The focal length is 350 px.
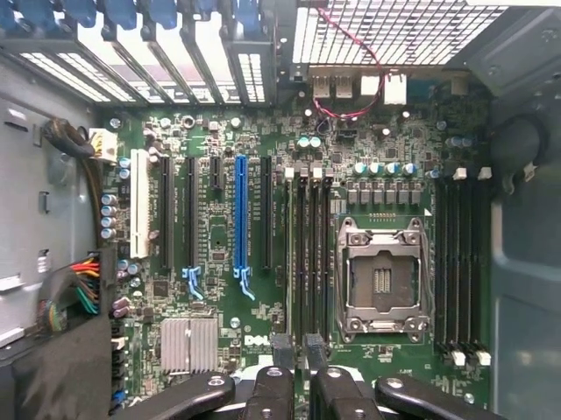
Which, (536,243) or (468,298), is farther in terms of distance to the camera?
(468,298)

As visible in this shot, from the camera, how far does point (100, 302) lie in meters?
0.26

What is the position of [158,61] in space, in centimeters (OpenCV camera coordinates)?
(-7.3, -9.1, 20.5)

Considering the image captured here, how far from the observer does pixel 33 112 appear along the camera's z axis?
21.5cm

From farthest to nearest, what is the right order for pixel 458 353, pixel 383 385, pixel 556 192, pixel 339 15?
pixel 458 353 → pixel 556 192 → pixel 339 15 → pixel 383 385

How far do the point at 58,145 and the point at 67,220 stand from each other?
2.24 inches

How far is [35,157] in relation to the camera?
0.22 metres

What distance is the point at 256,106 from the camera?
0.931 feet

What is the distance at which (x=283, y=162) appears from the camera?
0.29m

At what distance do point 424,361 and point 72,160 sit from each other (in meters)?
0.32

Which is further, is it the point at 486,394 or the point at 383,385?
the point at 486,394

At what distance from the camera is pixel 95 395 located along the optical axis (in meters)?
0.24

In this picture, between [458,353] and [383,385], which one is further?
[458,353]

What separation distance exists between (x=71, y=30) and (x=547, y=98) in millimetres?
288

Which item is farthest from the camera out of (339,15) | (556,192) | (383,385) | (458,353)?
(458,353)

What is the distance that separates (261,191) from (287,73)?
0.09m

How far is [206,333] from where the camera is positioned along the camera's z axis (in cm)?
27.8

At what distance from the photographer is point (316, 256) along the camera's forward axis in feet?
0.93

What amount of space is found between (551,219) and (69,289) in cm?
32.9

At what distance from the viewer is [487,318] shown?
0.932 ft

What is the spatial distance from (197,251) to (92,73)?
5.78 inches

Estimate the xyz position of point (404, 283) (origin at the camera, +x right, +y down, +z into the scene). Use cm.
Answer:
(10.3, 5.7, 28.3)

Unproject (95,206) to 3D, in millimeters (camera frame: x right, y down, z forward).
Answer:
(-152, -7, 282)
